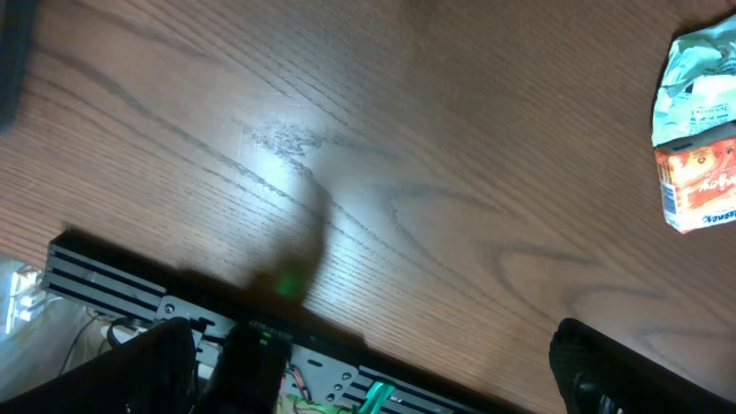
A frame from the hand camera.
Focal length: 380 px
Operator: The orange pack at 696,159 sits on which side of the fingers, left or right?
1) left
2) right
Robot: 2
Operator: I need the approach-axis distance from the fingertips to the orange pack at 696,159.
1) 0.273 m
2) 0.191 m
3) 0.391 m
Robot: 2
